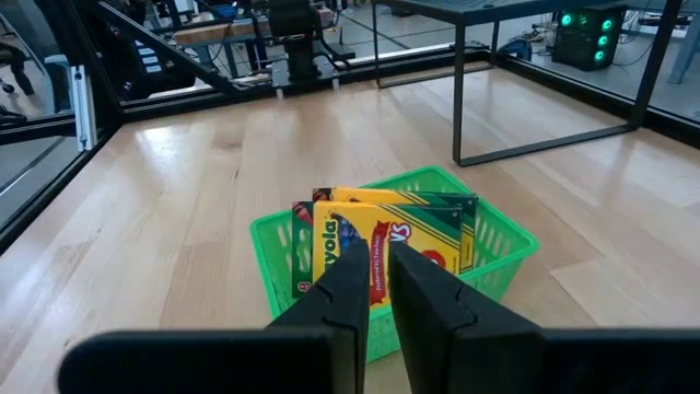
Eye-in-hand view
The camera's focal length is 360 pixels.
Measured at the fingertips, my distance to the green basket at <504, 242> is 13.9 cm.
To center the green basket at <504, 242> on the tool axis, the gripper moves 8.5 cm to the right and 4.8 cm down.
